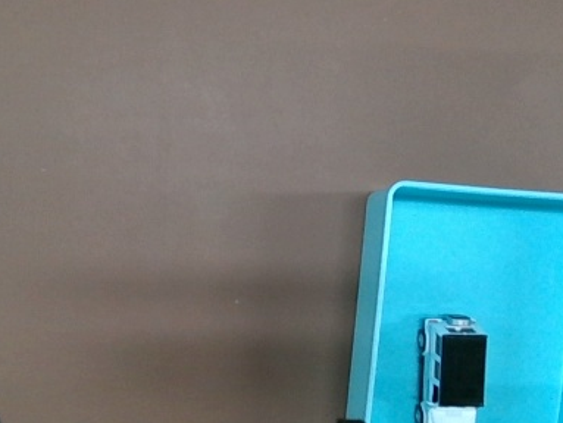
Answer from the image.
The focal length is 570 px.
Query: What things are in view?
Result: A toy vehicle, a blue tray and a brown surface.
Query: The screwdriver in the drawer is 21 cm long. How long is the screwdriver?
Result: 21 cm
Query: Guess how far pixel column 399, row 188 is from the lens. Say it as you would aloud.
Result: fifty-one centimetres
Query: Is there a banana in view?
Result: No, there isn't.
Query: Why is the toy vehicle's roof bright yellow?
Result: The toy vehicle's roof is black, not yellow.
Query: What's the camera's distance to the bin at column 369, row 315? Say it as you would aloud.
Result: fifty-three centimetres
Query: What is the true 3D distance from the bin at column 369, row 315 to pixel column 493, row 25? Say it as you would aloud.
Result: thirty-one centimetres
